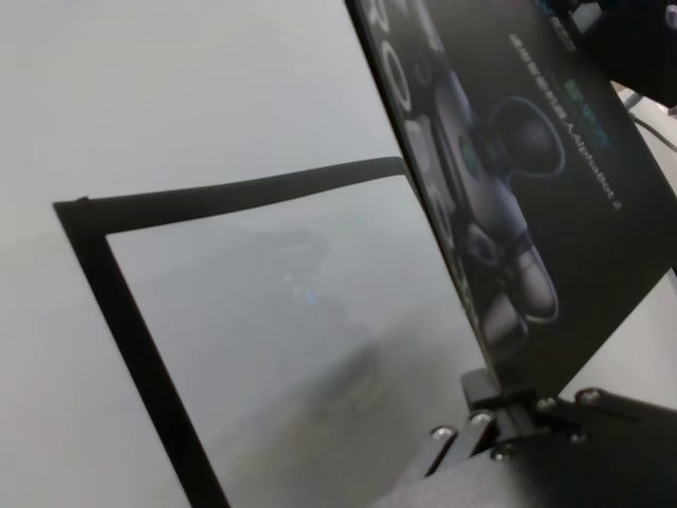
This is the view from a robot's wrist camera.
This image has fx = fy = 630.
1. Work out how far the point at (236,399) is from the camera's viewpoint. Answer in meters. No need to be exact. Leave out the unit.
0.29
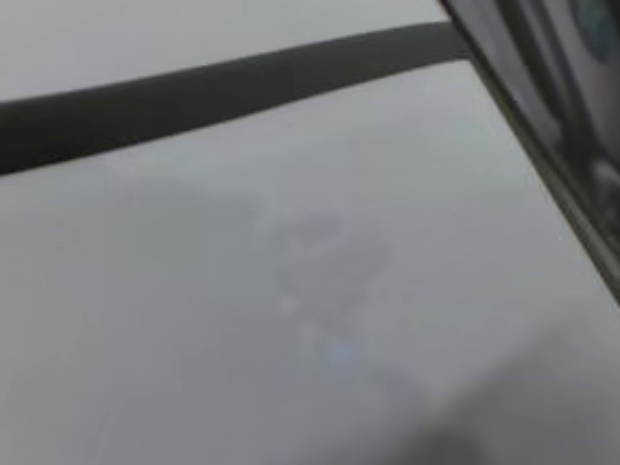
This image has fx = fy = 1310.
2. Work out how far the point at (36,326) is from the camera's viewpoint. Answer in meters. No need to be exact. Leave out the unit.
0.25
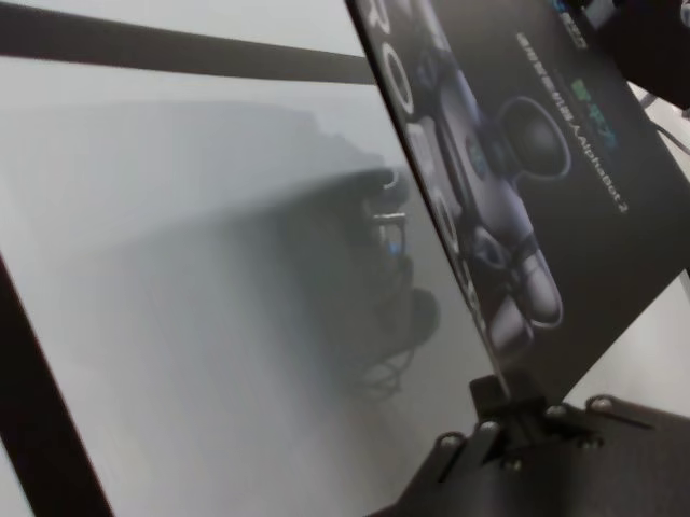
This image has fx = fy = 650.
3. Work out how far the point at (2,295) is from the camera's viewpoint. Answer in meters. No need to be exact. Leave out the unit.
0.23
